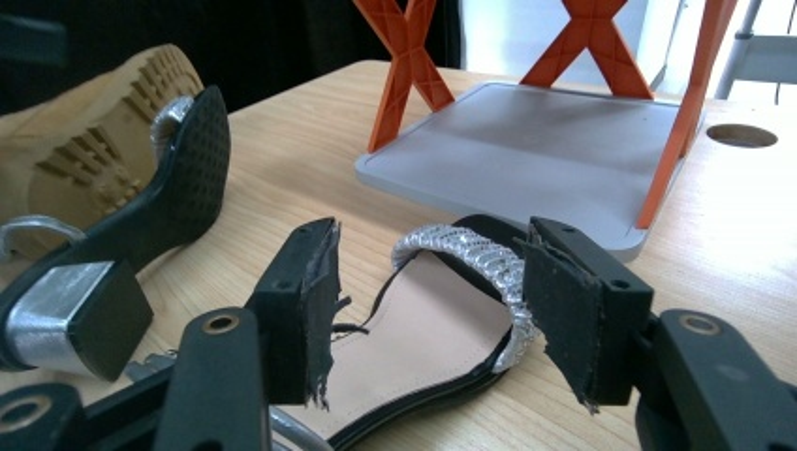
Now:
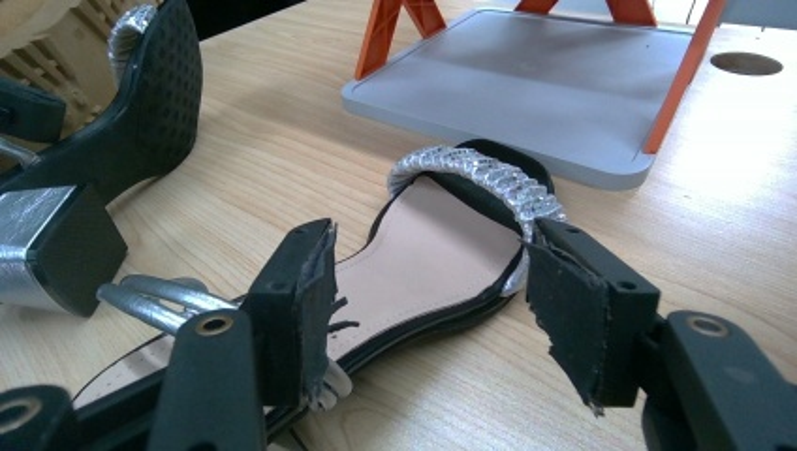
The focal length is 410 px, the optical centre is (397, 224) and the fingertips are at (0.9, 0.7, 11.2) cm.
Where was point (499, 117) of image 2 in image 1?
[500, 190]
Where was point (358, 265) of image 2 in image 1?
[359, 340]
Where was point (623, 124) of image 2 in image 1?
[618, 198]
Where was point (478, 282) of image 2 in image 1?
[471, 359]
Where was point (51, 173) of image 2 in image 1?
[94, 249]
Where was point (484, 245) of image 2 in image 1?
[478, 320]
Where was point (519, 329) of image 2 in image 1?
[511, 405]
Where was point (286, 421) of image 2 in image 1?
out of view
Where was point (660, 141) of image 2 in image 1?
[653, 215]
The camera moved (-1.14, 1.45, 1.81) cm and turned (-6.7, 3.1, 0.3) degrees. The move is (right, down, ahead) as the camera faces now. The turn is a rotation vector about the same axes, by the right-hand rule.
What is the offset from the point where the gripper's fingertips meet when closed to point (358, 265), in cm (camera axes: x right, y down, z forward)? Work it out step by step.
In image 1: (359, 340)
Lens distortion: small
With the camera's turn undone = (359, 340) rotated by (6.7, -3.1, -0.3) degrees = (338, 290)
Shift in y = 290 - 265 = 25 px
Pixels from centre = 290 - 224 = 66 px
Depth = (focal length * move down - pixels from centre * move ahead) / shift = (410 * 1.45 - 66 * 1.81) / 25 = (594.5 - 119.46) / 25 = 475.04 / 25 = 19.0 cm
Right of the camera = (x - centre x) * depth / focal length = (358 - 397) * 19.0 / 410 = -1.8 cm
Down from the camera = (y - centre y) * depth / focal length = (265 - 224) * 19.0 / 410 = 1.9 cm
From the fingertips = (right, down, depth) - fingertips = (-1.8, 1.9, 19.0) - (0.9, 0.7, 11.2) = (-2.7, 1.2, 7.8) cm
Between the fingers? no
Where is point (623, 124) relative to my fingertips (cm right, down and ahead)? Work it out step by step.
In image 1: (618, 198)
Lens distortion: small
With the camera's turn undone = (618, 198) rotated by (6.7, -3.1, -0.3) degrees = (593, 150)
Shift in x = 593 - 623 = -30 px
Pixels from centre = 593 - 397 = 196 px
Depth = (focal length * move right - pixels from centre * move ahead) / shift = (410 * (-1.14) - 196 * 1.81) / (-30) = (-467.4 - 354.76) / (-30) = -822.16 / (-30) = 27.4 cm
Right of the camera = (x - centre x) * depth / focal length = (623 - 397) * 27.4 / 410 = 15.1 cm
Down from the camera = (y - centre y) * depth / focal length = (124 - 224) * 27.4 / 410 = -6.7 cm
From the fingertips = (right, down, depth) - fingertips = (15.1, -6.7, 27.4) - (0.9, 0.7, 11.2) = (14.2, -7.4, 16.2) cm
Between the fingers? no
